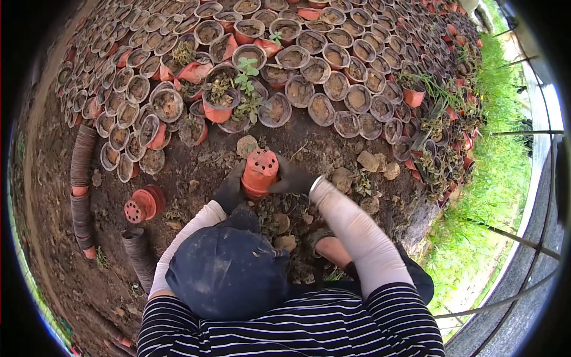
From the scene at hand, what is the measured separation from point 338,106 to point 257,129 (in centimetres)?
28.6

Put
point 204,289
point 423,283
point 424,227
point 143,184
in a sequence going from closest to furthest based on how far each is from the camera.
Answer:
point 204,289, point 423,283, point 143,184, point 424,227

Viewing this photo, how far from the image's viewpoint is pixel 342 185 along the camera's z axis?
550 mm

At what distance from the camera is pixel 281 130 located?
1.866ft

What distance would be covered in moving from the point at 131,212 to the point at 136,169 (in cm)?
17.4

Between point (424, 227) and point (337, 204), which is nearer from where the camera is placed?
point (337, 204)

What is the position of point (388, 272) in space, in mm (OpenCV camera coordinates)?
(168, 149, 250)

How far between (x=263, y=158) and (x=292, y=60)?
0.349 meters

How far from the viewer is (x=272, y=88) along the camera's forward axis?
52.9 centimetres

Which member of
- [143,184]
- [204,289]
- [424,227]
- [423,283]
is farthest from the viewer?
[424,227]

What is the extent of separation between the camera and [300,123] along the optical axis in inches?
22.58

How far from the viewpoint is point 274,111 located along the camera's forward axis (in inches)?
20.13

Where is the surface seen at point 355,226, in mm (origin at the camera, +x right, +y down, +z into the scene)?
(130, 83, 333)

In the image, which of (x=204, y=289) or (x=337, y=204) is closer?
(x=204, y=289)

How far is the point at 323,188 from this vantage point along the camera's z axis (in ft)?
1.282

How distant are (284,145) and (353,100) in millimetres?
289

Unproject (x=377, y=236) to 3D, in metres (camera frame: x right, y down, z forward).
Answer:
(0.169, 0.102, 0.312)

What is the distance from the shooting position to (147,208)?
0.412 m

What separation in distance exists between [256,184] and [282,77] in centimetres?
33.0

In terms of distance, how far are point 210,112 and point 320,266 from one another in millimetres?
642

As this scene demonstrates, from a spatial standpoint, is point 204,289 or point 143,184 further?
point 143,184

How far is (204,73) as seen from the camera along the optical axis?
410mm

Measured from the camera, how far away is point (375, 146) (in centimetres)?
63.4
